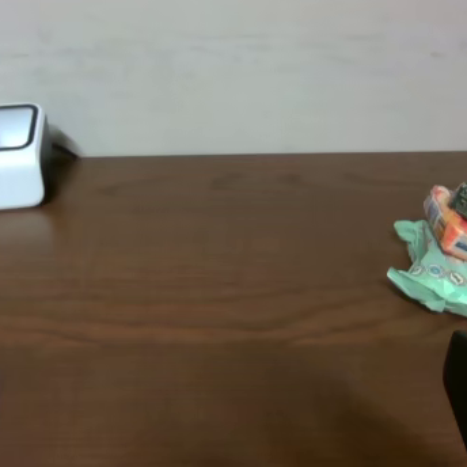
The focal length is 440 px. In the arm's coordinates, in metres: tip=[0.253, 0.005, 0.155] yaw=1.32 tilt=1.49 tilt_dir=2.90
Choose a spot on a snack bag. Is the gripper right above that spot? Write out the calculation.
Snack bag: at (440, 283)
Spot straight below the gripper: below the picture
Error right in the picture ≈ 0.172 m
Error up in the picture ≈ 0.204 m
Picture right, in the arm's axes = (cos(yaw), sin(yaw)) = (cos(1.32), sin(1.32)) = (0.248, 0.969)
Picture up, in the arm's axes = (-sin(yaw), cos(yaw)) = (-0.969, 0.248)
Move = error right × picture right + error up × picture up = 0.172 × (0.248, 0.969) + 0.204 × (-0.969, 0.248) = (-0.155, 0.217) m
Goal = tip + move = (0.253, 0.005) + (-0.155, 0.217) = (0.098, 0.222) m
Length of the move = √((-0.155)² + 0.217²) = 0.267 m
Lined up (within 0.02 m)? 0.267 ≥ 0.02, so no
